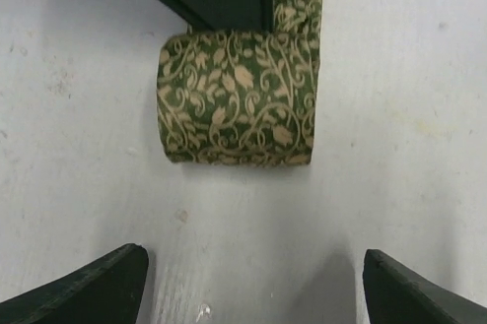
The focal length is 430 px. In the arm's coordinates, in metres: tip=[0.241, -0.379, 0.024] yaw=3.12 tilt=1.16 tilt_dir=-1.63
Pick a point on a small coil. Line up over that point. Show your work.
Small coil: at (238, 97)
Going straight down, the gripper lands at: (250, 261)
Error right in the image ≈ -0.007 m
Error up in the image ≈ 0.045 m
Image right, in the arm's axes = (cos(yaw), sin(yaw)) = (cos(3.12), sin(3.12)) = (-1.000, 0.022)
Image up, in the arm's axes = (-sin(yaw), cos(yaw)) = (-0.022, -1.000)
Move = error right × image right + error up × image up = -0.007 × (-1.000, 0.022) + 0.045 × (-0.022, -1.000) = (0.006, -0.045) m
Target = tip + move = (0.241, -0.379) + (0.006, -0.045) = (0.247, -0.424) m
Length of the move = √(0.006² + (-0.045)²) = 0.045 m
Lined up before moving (within 0.02 m)? 0.045 ≥ 0.02, so no
